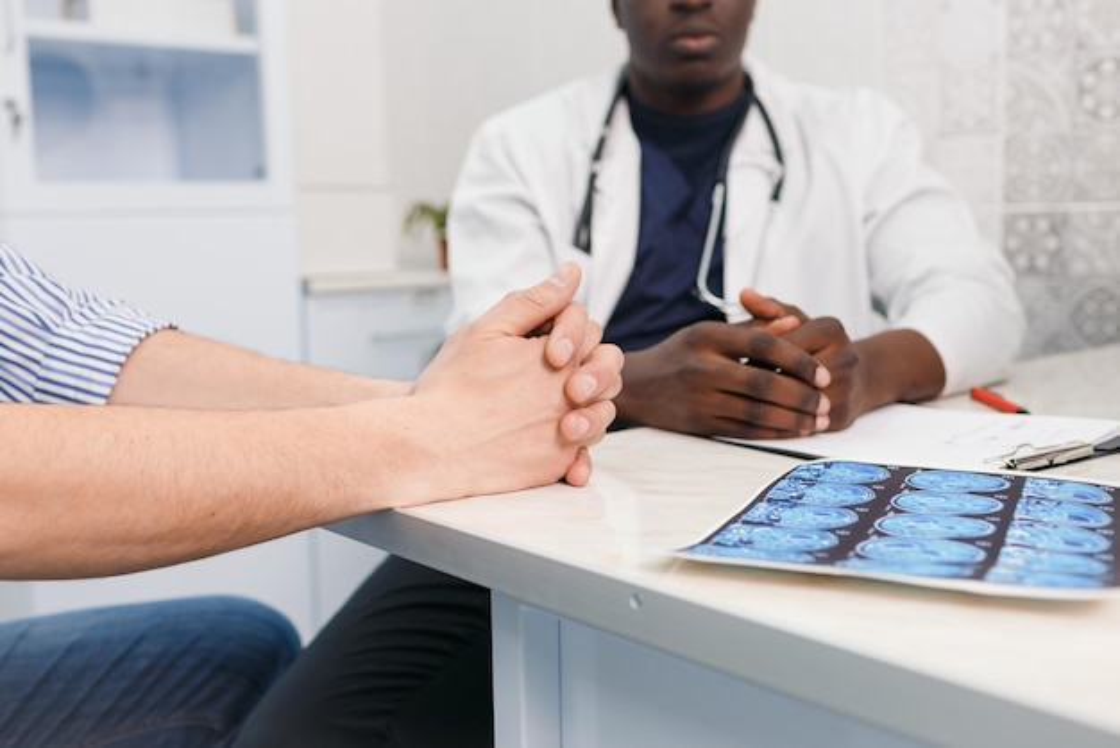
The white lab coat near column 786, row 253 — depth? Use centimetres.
Around 166.8 cm.
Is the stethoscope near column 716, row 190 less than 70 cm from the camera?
No.
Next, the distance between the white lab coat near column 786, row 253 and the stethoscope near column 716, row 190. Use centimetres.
Around 8.8 cm.
